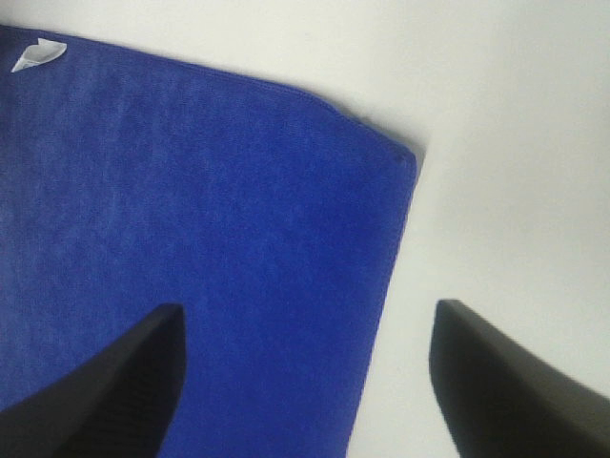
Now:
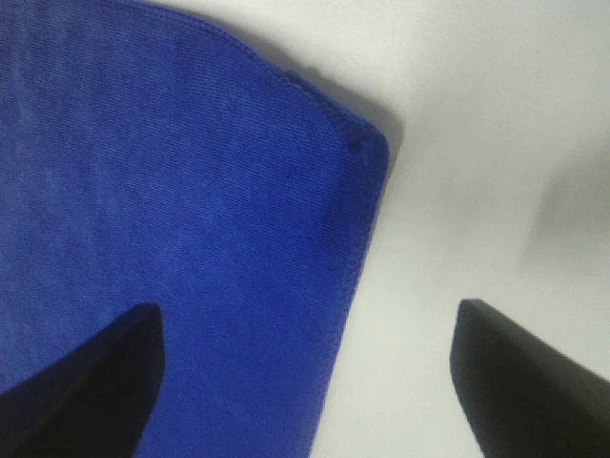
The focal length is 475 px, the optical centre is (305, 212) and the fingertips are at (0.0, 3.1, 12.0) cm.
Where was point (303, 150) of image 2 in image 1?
[359, 168]
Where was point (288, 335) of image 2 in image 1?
[343, 307]
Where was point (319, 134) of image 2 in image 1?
[371, 157]
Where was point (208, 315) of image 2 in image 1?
[284, 294]
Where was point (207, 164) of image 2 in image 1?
[291, 182]
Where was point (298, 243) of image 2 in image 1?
[354, 233]
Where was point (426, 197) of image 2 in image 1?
[442, 196]
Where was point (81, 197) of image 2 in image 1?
[193, 211]
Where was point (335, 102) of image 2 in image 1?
[384, 134]
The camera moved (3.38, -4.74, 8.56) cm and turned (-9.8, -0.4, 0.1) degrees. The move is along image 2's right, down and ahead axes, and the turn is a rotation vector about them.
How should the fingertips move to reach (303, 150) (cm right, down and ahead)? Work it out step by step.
In image 1: (359, 168)
Lens distortion: small
With the camera's turn undone = (359, 168) rotated by (9.8, 0.4, -0.1) degrees = (364, 84)
Disparity in y = 84 − 150 = -66 px
Pixels from centre = 84 − 212 = -128 px
Depth = (focal length × move down − pixels from centre × move ahead) / disparity = (475 × (-4.74) − (-128) × 8.56) / (-66) = (-2251.5 − (-1095.68)) / (-66) = -1155.82 / (-66) = 17.5 cm
Right of the camera = (x − centre x) × depth / focal length = (303 − 305) × 17.5 / 475 = -0.1 cm
Down from the camera = (y − centre y) × depth / focal length = (150 − 212) × 17.5 / 475 = -2.3 cm
From the fingertips = (right, down, depth) − fingertips = (-0.1, -2.3, 17.5) − (0.0, 3.1, 12.0) = (-0.1, -5.4, 5.5) cm
Between the fingers? no
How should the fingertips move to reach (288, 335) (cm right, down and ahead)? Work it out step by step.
In image 1: (343, 307)
Lens distortion: small
With the camera's turn undone = (343, 307) rotated by (9.8, 0.4, -0.1) degrees = (346, 224)
Disparity in y = 224 − 335 = -111 px
Pixels from centre = 224 − 212 = 12 px
Depth = (focal length × move down − pixels from centre × move ahead) / disparity = (475 × (-4.74) − 12 × 8.56) / (-111) = (-2251.5 − 102.72) / (-111) = -2354.22 / (-111) = 21.2 cm
Right of the camera = (x − centre x) × depth / focal length = (288 − 305) × 21.2 / 475 = -0.8 cm
Down from the camera = (y − centre y) × depth / focal length = (335 − 212) × 21.2 / 475 = 5.5 cm
From the fingertips = (right, down, depth) − fingertips = (-0.8, 5.5, 21.2) − (0.0, 3.1, 12.0) = (-0.8, 2.4, 9.2) cm
Between the fingers? no
